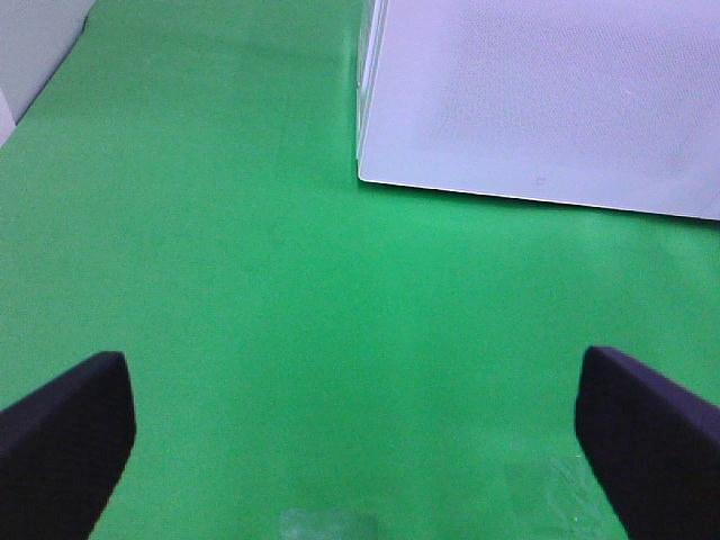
How far is the surface at (x=435, y=331) from me, looking through this camera? 43.1 cm
For my depth test, please say which of the surface at (x=621, y=509) and the surface at (x=334, y=480) is the farther object. the surface at (x=334, y=480)
What's the depth of the surface at (x=159, y=442) in this frame? 35.8 cm
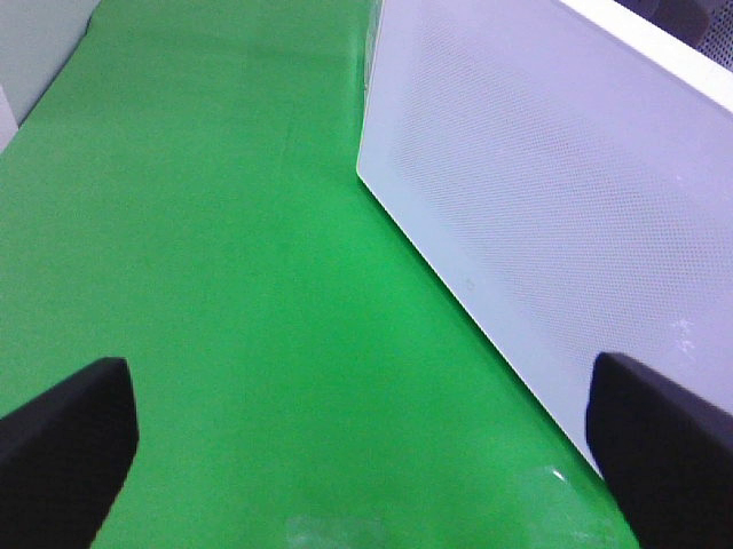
How far is the surface at (x=702, y=337) from me, looking through this camera? 27.5 cm
For my depth test, please say which of the surface at (x=377, y=209) and the surface at (x=384, y=300) is the farther object. the surface at (x=377, y=209)
What's the depth of the surface at (x=148, y=85) in this frame? 61.8 cm
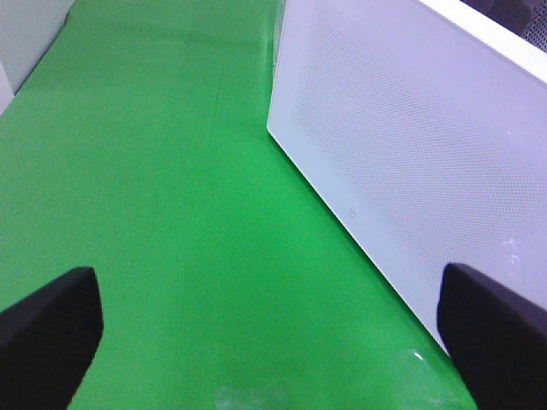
How far is the surface at (x=39, y=223) from me, looking through this camera? 42.7 cm
For my depth test, please say which of the surface at (x=178, y=307) and the surface at (x=473, y=360) is the farther object. the surface at (x=178, y=307)
What's the depth of the surface at (x=129, y=53) in this frame? 63.9 cm
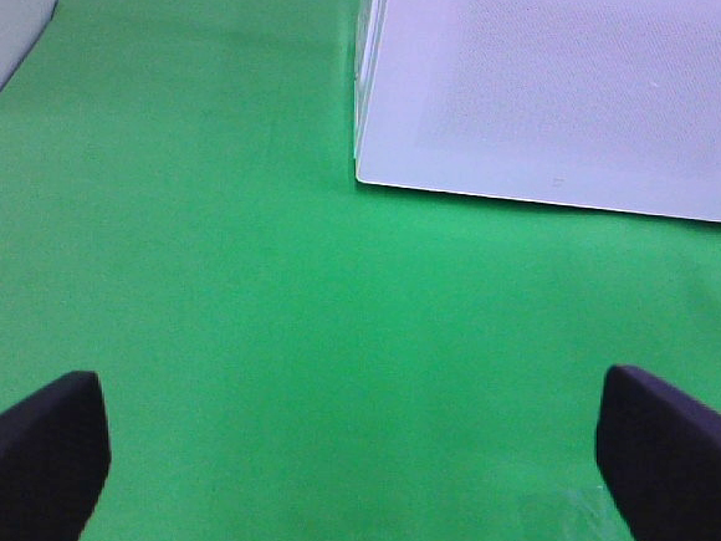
How far is the surface at (x=88, y=449) from me, looking through this camera? 11.2 cm
For my depth test, please say which of the surface at (x=133, y=310) and the surface at (x=22, y=51) is the farther object. the surface at (x=22, y=51)
What's the depth of the surface at (x=73, y=327) in this frame? 41.8 cm
